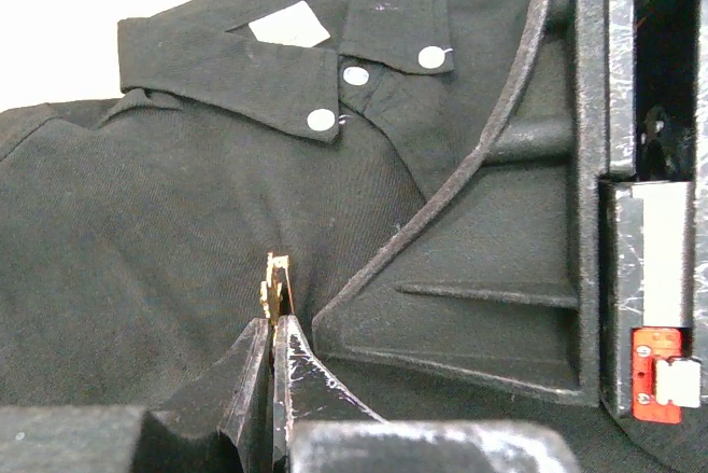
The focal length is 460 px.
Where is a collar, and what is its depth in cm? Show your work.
Location: (250, 77)
Edge pixels: (119, 64), (452, 64)
Size in pixels = 452 - 119 = 333 px
Physical size ~ 15.5 cm
Depth = focal length * physical size / size in pixels = 460 * 15.5 / 333 = 21.4 cm
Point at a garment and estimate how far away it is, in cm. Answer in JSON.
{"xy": [66, 295], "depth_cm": 15.9}
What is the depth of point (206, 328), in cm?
16.6
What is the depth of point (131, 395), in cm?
15.2
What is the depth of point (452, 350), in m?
0.13
